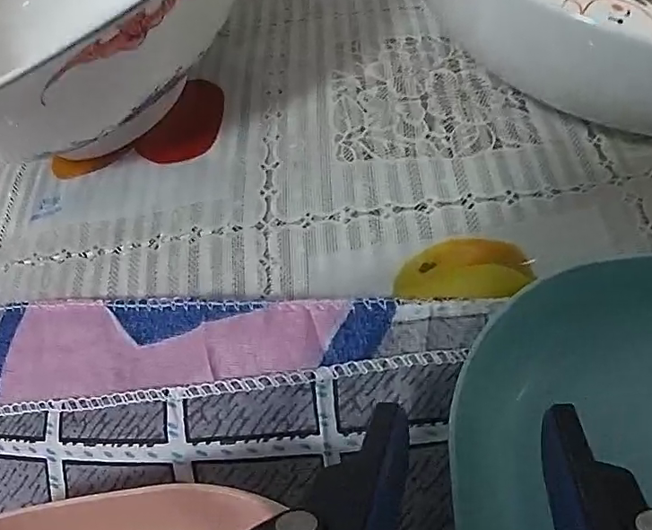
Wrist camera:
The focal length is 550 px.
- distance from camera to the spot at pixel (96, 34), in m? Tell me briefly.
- That's 0.133 m.
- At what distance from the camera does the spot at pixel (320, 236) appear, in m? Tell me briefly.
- It's roughly 0.182 m from the lens.
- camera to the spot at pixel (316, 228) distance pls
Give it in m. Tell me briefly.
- Its depth is about 0.184 m.
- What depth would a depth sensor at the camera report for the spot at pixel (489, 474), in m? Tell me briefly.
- Approximately 0.123 m.
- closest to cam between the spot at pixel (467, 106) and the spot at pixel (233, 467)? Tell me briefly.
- The spot at pixel (233, 467) is closer.
